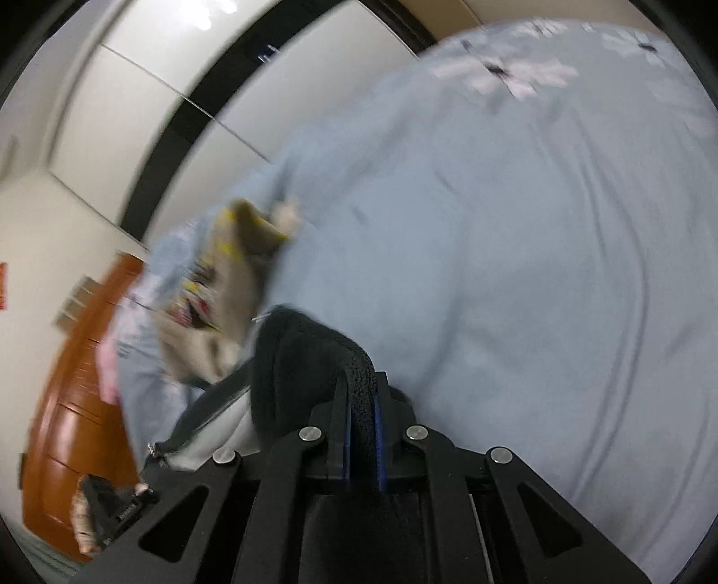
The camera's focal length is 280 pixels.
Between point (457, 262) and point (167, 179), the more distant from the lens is point (167, 179).
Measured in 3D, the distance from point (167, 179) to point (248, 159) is 59.2 cm.
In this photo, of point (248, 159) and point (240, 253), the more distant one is point (248, 159).
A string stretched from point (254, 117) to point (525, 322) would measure 165.7 cm.
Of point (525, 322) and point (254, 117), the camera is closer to point (525, 322).
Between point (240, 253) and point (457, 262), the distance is 34.1 cm.
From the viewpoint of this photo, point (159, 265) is 71.8 cm away.
